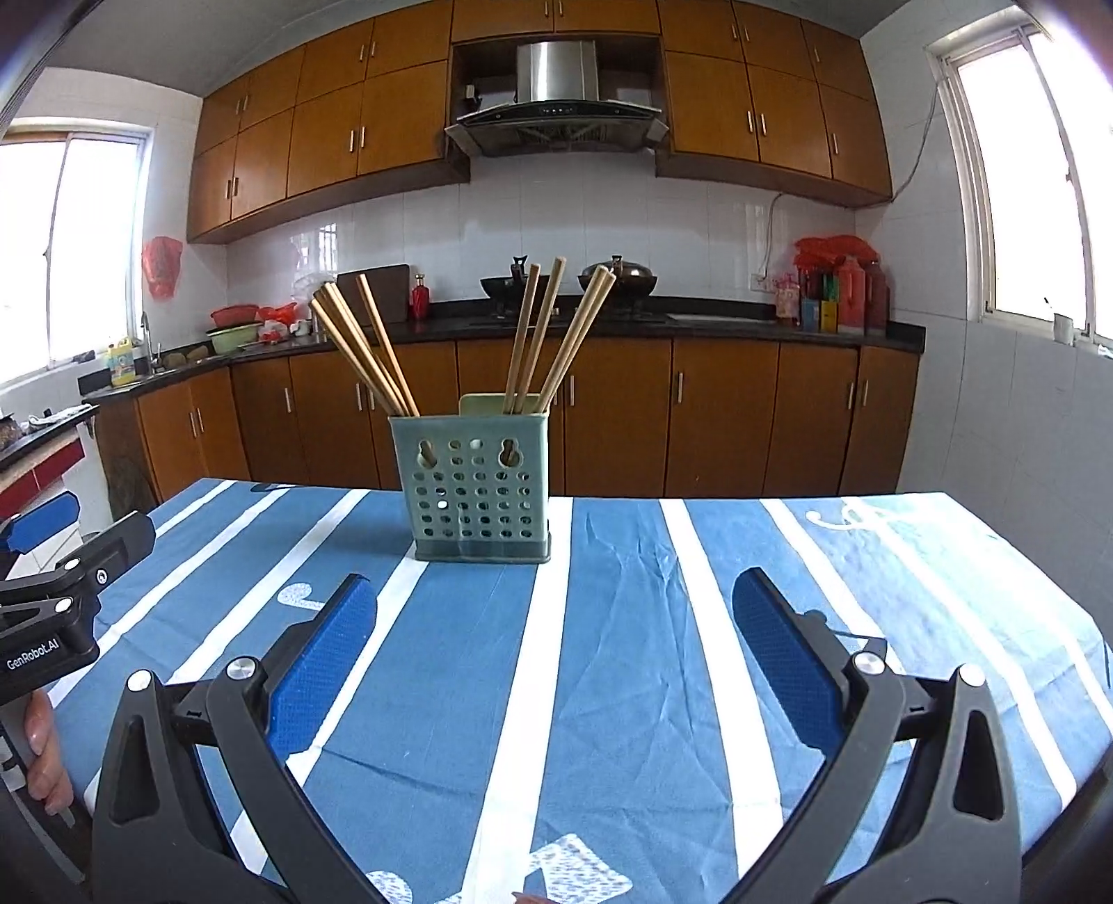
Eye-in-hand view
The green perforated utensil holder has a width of 0.126 meters.
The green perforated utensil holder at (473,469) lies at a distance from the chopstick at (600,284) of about 0.177 meters.
